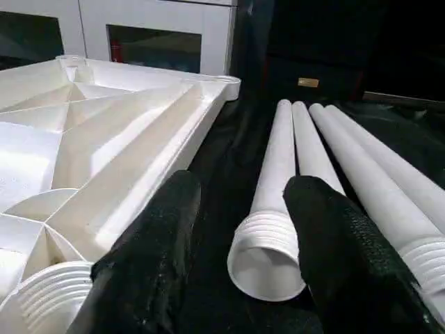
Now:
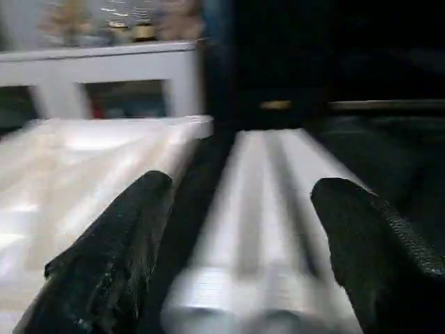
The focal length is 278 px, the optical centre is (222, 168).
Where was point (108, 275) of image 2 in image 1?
on the gripper
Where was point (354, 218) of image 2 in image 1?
on the gripper
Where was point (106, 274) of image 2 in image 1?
on the gripper
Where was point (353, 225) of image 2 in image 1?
on the gripper
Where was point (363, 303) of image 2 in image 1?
on the gripper
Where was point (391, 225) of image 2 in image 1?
on the gripper
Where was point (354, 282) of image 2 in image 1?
on the gripper
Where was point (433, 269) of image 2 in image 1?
on the gripper
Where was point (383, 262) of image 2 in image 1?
on the gripper
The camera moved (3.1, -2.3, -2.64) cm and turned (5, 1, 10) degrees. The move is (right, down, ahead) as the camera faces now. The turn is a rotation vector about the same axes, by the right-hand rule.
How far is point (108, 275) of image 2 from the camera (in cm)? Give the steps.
In image 1: it moves with the camera, so can't triangulate
Depth ~ 6.2 cm
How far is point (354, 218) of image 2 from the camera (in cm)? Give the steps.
In image 1: it moves with the camera, so can't triangulate
Depth ~ 7.5 cm
